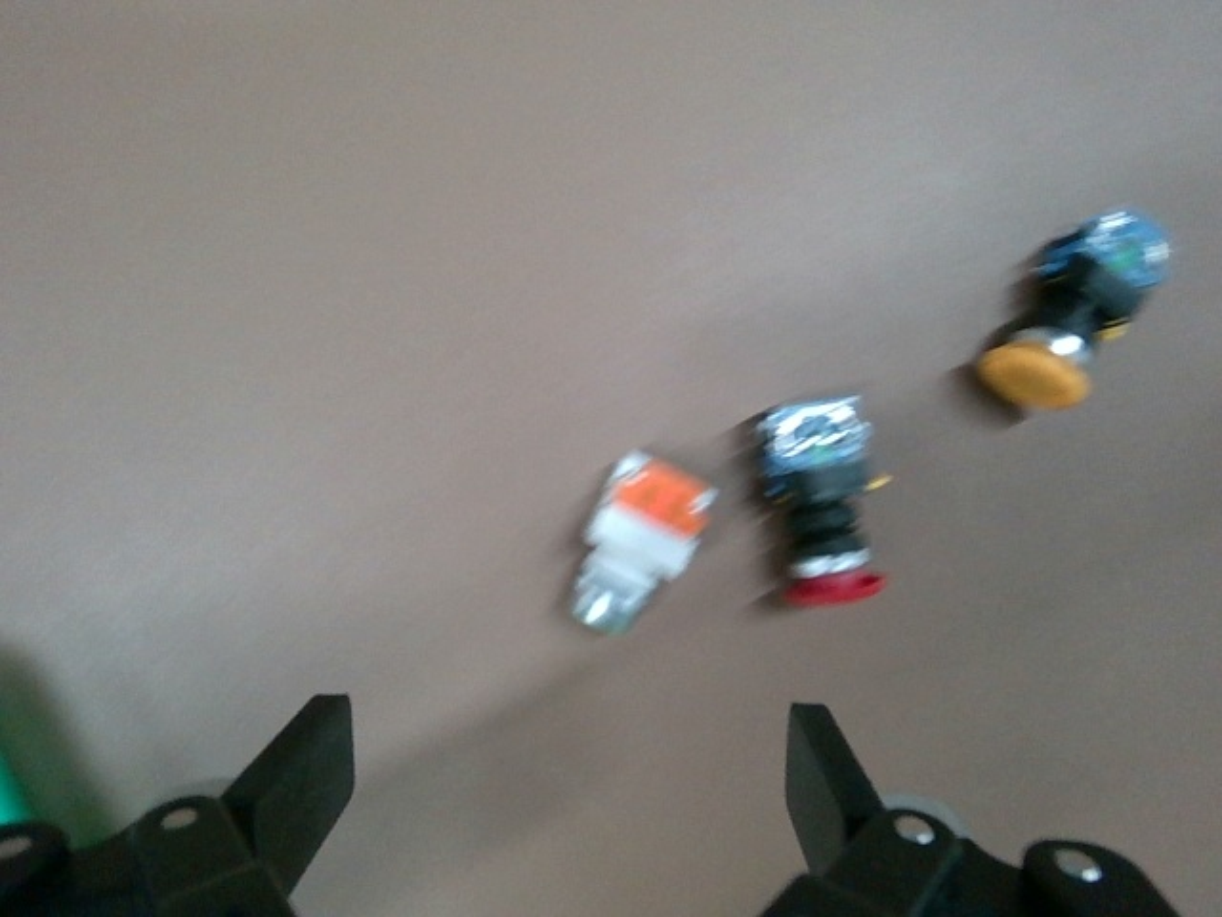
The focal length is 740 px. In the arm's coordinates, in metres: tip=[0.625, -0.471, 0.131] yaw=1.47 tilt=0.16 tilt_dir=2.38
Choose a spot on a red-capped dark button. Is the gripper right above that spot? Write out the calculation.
Red-capped dark button: at (860, 583)
Going straight down, the gripper lands at: (559, 634)
Gap right in the image ≈ 0.114 m
Gap up in the image ≈ 0.021 m
Image right, in the arm's axes = (cos(yaw), sin(yaw)) = (cos(1.47), sin(1.47)) = (0.101, 0.995)
Image up, in the arm's axes = (-sin(yaw), cos(yaw)) = (-0.995, 0.101)
Move = gap right * image right + gap up * image up = 0.114 * (0.101, 0.995) + 0.021 * (-0.995, 0.101) = (-0.009, 0.116) m
New position = tip + move = (0.625, -0.471) + (-0.009, 0.116) = (0.616, -0.355) m
Length of the move = sqrt((-0.009)^2 + 0.116^2) = 0.116 m
Lined up (within 0.02 m)? 0.116 >= 0.02, so no
